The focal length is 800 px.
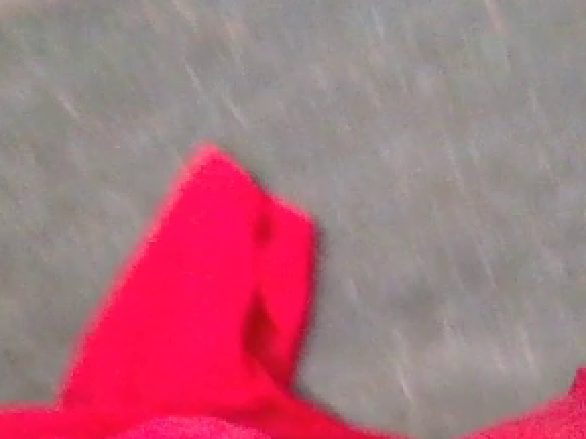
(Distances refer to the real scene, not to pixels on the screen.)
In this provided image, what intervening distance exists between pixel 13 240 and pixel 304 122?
23.0 cm

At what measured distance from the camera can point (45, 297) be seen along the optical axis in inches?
21.67

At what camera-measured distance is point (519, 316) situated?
16.13 inches

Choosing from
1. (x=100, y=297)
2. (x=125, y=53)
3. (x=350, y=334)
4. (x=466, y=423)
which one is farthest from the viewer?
(x=125, y=53)

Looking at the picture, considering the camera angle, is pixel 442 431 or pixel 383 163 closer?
pixel 442 431

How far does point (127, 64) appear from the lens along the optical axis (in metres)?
0.579

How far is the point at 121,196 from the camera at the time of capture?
1.797 ft

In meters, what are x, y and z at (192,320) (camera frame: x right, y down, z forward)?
(-0.058, 0.059, 0.468)

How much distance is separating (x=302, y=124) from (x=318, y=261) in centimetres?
9.0

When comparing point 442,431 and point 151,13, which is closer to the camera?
point 442,431

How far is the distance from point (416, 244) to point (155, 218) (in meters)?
0.179

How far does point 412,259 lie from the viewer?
44.5 centimetres

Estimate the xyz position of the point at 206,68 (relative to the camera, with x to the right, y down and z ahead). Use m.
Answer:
(-0.056, -0.100, 0.548)

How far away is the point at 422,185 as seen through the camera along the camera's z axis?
45.6 cm

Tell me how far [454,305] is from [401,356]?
40 mm

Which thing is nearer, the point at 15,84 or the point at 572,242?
the point at 572,242

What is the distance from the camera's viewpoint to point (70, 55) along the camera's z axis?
1.986ft

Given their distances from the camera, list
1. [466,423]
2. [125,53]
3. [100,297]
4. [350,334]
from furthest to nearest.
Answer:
[125,53], [100,297], [350,334], [466,423]

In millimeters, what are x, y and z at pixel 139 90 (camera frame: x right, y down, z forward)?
(-104, -87, 567)

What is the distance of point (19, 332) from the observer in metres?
0.551

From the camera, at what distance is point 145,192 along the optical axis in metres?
0.539

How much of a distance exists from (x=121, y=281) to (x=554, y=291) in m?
0.273

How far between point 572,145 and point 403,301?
0.125 meters
